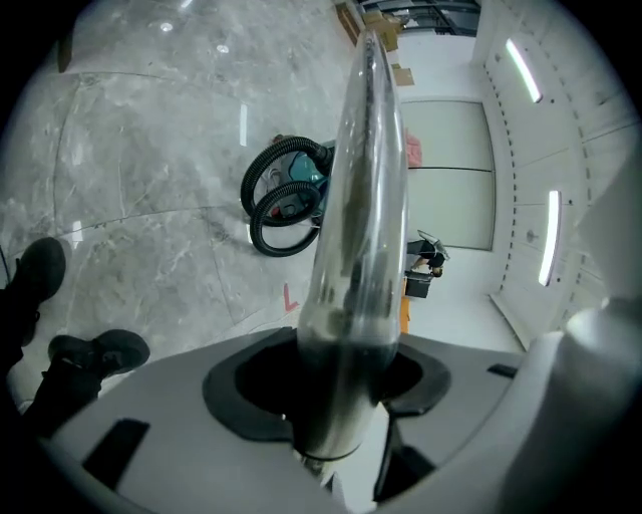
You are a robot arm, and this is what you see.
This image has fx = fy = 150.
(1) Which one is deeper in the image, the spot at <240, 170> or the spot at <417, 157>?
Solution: the spot at <417, 157>
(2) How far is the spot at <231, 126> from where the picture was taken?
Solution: about 37 cm
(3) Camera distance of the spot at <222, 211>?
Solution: about 41 cm
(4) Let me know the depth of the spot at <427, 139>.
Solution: about 246 cm
